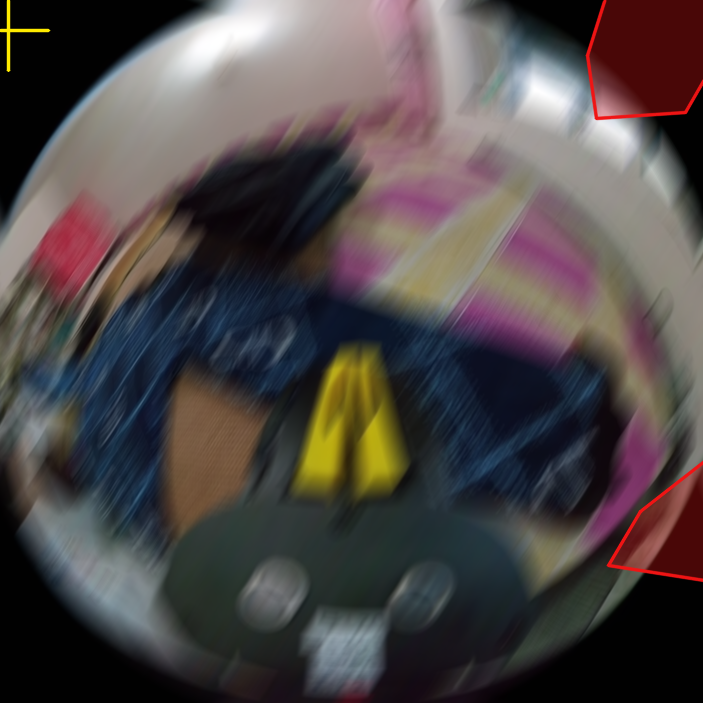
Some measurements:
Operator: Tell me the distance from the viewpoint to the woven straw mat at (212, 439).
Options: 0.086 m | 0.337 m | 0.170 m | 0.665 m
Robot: 0.170 m
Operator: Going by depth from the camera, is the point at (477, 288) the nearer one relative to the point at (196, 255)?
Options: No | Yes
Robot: Yes
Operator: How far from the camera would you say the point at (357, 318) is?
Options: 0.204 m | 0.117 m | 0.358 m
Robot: 0.204 m
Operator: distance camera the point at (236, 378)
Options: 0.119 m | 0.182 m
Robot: 0.182 m
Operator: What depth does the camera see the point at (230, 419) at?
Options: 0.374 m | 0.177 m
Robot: 0.177 m
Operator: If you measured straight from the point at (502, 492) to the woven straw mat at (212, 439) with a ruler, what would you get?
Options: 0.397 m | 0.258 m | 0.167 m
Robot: 0.258 m
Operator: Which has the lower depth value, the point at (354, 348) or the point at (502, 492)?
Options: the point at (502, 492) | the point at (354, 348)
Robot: the point at (502, 492)
